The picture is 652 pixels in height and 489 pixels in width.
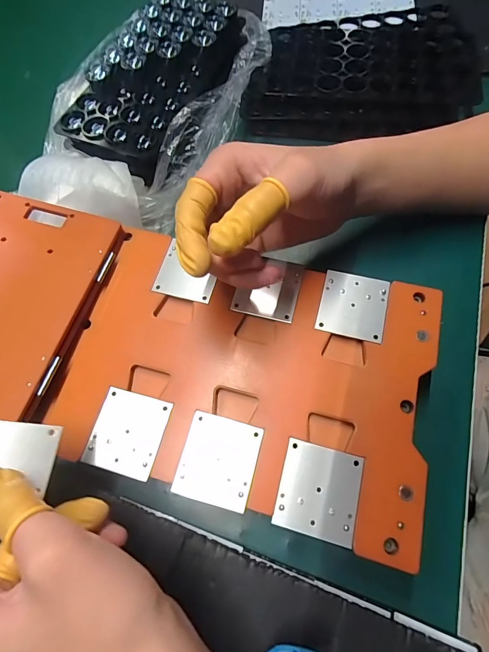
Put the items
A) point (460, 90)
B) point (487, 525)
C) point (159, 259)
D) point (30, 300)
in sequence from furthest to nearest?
point (487, 525)
point (460, 90)
point (159, 259)
point (30, 300)

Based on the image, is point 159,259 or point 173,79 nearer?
point 159,259

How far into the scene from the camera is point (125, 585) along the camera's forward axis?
149 mm

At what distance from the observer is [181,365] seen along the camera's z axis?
244mm

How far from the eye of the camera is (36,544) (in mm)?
141

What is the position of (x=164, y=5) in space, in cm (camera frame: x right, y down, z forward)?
(-7.6, -30.7, 33.9)

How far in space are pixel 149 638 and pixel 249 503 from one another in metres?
0.080

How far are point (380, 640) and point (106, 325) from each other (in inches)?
9.68

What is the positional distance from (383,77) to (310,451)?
331 mm

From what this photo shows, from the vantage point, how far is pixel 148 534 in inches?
8.67

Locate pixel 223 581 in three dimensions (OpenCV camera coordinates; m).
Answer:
(-0.012, 0.146, 0.212)

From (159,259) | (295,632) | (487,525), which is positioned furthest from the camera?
(487,525)

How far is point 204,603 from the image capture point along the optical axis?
207 mm

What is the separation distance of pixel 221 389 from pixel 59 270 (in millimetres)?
140

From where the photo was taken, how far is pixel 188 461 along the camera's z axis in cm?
22.1

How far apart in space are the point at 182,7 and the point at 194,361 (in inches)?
13.43

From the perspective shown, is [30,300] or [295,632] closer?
[295,632]

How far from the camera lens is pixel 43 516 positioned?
150mm

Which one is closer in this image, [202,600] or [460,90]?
[202,600]

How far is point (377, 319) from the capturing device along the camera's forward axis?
0.244 meters

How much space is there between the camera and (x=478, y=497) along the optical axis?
0.421 metres

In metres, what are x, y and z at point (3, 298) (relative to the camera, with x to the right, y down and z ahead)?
(-0.162, -0.019, 0.244)

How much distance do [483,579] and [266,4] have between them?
680mm
